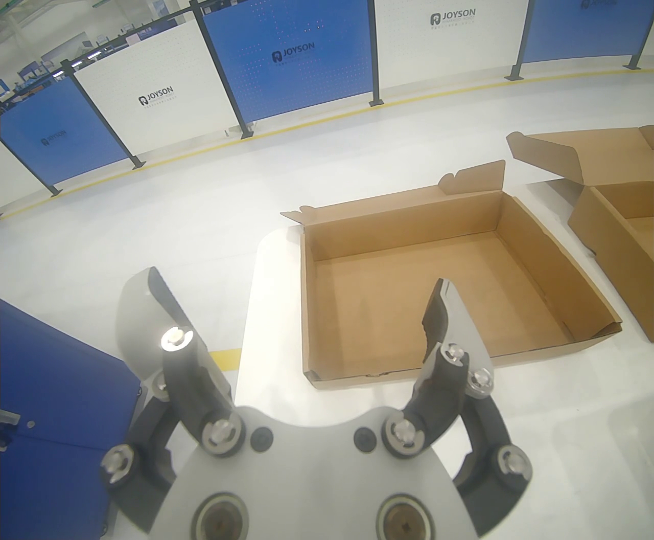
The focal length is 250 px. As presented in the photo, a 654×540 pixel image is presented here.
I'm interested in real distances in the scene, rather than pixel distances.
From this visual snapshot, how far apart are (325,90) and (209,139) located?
1.456 meters

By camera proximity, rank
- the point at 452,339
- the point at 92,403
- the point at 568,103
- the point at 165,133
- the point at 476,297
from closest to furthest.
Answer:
the point at 452,339, the point at 476,297, the point at 92,403, the point at 568,103, the point at 165,133

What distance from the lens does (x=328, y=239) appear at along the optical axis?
15.70 inches

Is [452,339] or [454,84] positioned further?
[454,84]

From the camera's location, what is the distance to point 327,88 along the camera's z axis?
2.473 metres

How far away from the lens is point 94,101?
7.704 feet

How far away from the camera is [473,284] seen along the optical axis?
0.337 meters

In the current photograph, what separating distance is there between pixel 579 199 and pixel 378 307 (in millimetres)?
370

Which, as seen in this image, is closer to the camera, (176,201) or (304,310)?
(304,310)

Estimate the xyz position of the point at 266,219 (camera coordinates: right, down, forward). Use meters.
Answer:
(-0.346, -0.353, 1.704)

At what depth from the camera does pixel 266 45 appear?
2.138m

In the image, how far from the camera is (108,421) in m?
0.865

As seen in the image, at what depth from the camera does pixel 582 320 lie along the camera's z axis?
9.84 inches

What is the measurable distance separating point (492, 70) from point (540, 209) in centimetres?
312.2

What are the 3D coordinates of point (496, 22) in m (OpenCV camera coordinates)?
(1.649, -2.263, 1.977)

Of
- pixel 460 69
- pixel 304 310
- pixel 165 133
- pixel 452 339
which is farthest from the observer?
pixel 165 133

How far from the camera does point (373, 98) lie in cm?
254.3

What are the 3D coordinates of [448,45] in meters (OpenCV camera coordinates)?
(1.258, -2.135, 2.165)

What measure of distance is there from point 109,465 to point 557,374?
37.9 centimetres

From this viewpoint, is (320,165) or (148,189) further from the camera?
(148,189)

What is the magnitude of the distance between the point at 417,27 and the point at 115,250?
126.95 inches

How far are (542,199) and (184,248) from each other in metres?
1.843

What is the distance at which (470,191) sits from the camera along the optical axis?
1.446 ft
